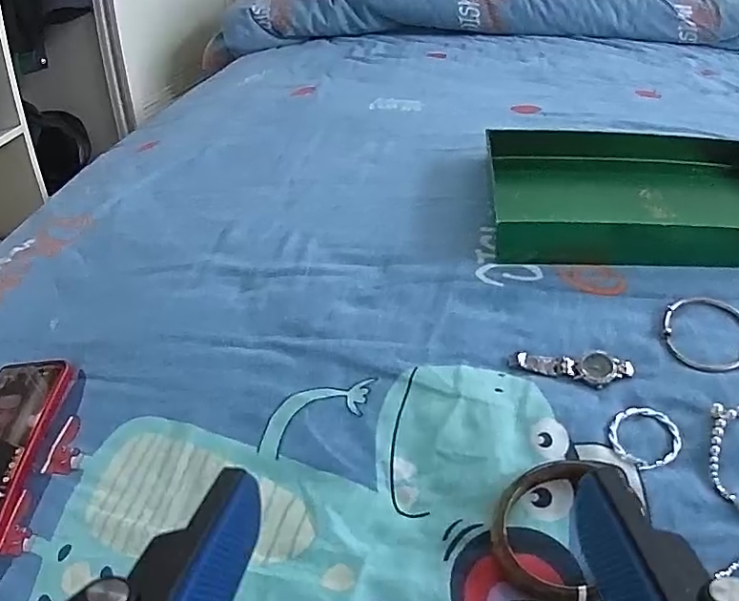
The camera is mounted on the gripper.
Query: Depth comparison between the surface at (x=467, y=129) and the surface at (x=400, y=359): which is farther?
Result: surface at (x=467, y=129)
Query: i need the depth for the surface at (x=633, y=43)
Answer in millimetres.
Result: 1186
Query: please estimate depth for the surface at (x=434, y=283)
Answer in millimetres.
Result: 407
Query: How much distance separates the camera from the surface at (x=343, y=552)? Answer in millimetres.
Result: 255
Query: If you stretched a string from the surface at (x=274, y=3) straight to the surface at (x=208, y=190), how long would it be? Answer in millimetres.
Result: 969
